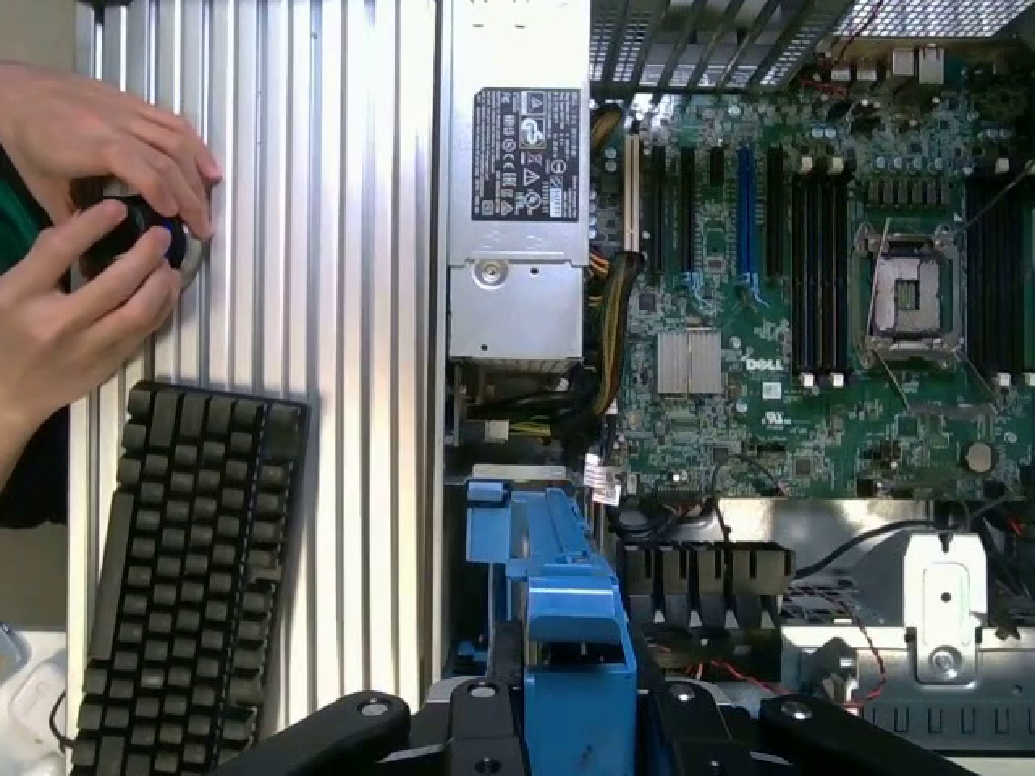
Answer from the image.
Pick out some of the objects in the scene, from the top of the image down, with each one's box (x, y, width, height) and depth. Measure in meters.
- green computer motherboard: [618, 84, 417, 414], 0.437 m
- black keyboard: [71, 382, 236, 394], 0.420 m

